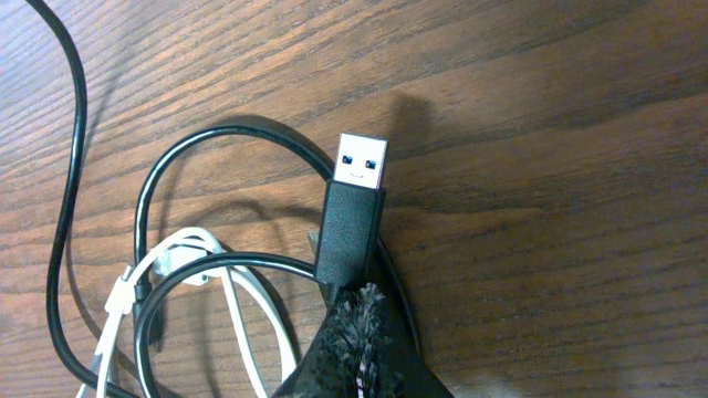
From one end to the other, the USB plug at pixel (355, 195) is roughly 4 cm.
